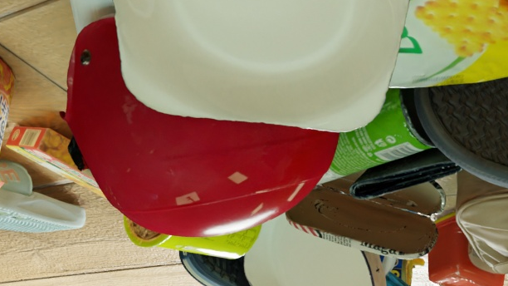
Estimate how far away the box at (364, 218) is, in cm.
76.7
